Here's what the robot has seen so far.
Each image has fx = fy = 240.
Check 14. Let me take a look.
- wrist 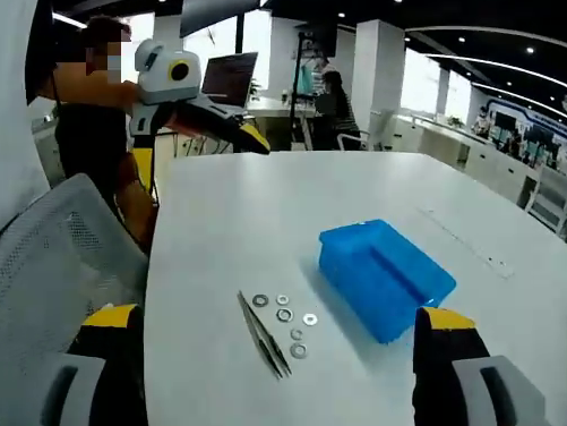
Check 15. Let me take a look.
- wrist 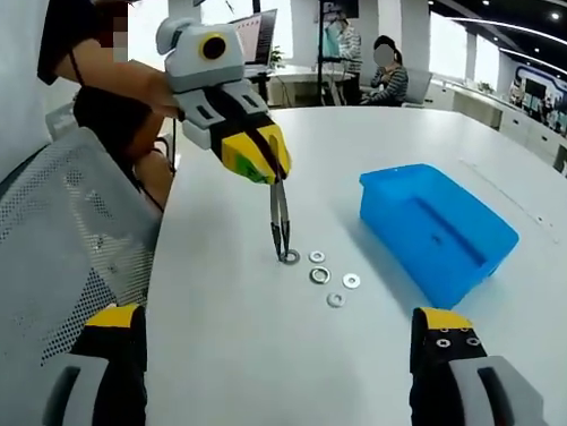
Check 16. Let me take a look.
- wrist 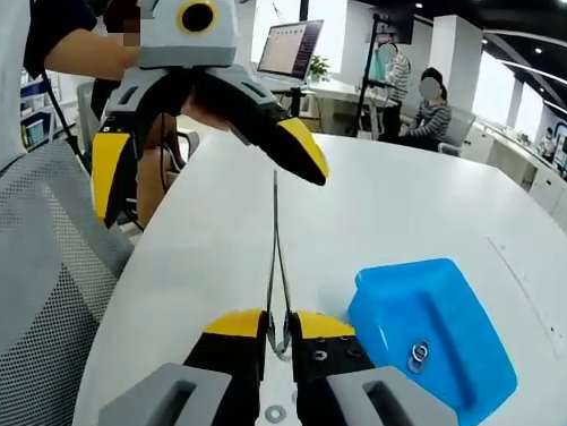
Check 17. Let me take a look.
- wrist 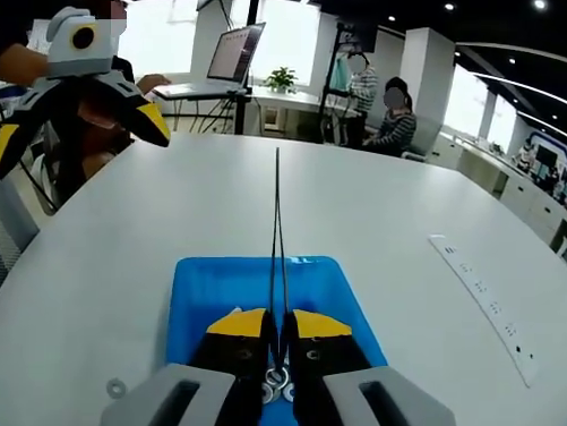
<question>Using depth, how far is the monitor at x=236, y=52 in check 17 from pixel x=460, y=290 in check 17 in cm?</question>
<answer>About 89.5cm.</answer>
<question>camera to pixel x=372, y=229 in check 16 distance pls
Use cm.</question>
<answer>About 32.4cm.</answer>
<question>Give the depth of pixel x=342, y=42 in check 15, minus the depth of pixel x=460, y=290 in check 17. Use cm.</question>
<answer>140.2cm.</answer>
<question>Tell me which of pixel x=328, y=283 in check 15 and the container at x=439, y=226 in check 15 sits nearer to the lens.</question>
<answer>Pixel x=328, y=283 in check 15.</answer>
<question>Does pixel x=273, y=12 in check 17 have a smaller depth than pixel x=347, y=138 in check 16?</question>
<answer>Nope.</answer>
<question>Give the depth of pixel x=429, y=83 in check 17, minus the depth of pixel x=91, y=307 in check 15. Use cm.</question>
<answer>289.0cm.</answer>
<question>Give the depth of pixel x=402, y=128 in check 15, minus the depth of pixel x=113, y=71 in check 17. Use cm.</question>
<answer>38.5cm.</answer>
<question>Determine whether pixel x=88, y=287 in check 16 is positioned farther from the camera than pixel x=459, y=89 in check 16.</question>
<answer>Nope.</answer>
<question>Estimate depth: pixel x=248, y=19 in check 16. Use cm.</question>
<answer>About 314.9cm.</answer>
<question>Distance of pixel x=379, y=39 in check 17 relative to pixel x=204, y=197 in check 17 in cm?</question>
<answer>About 482.6cm.</answer>
